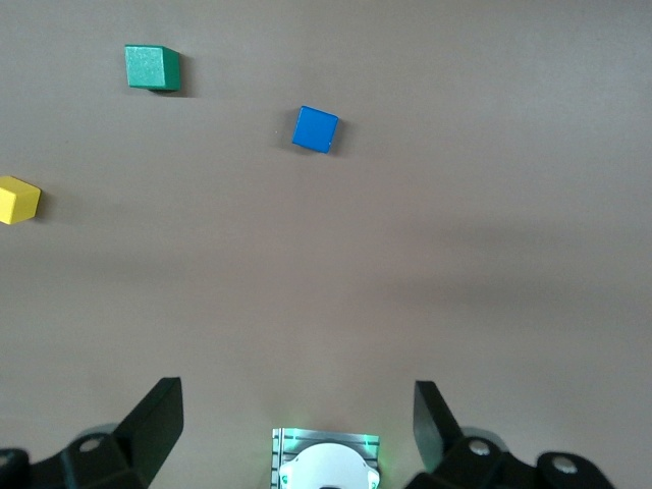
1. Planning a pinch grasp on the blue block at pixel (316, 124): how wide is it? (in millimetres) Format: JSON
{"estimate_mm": 50}
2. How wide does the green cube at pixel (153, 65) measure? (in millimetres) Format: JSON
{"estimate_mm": 64}
